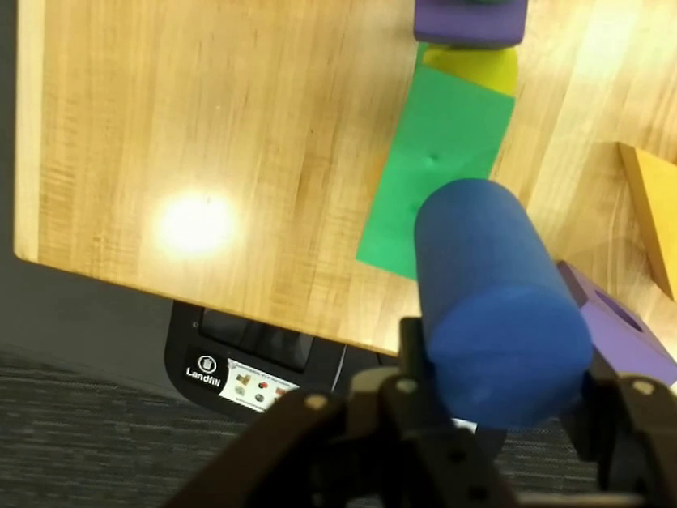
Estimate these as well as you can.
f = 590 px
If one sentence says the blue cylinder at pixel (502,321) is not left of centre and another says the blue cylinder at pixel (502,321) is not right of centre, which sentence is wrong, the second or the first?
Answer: the second
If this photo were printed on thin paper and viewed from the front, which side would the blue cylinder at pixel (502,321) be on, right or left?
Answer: right
